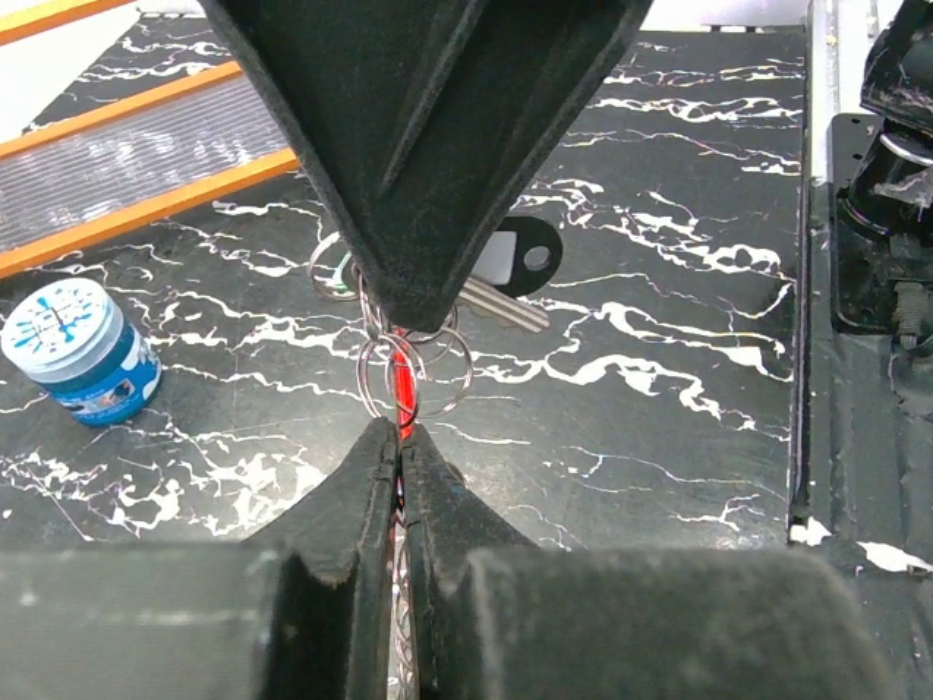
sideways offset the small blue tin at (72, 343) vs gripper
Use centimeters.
left: 18.4 centimeters

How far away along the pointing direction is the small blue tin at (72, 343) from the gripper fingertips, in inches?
5.8 inches

